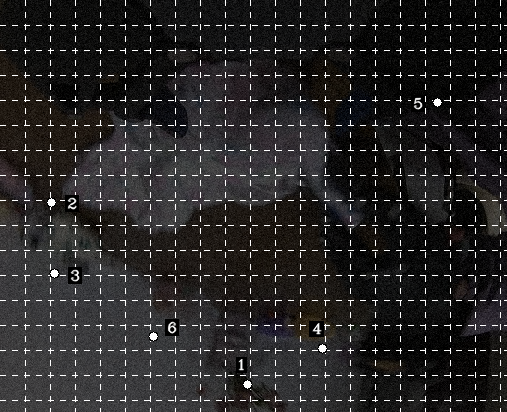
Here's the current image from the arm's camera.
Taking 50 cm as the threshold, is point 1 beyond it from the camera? Yes
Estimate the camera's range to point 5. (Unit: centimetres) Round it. 7 cm or so.
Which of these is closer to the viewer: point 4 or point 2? Point 2, it seems.
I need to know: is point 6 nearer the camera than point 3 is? No
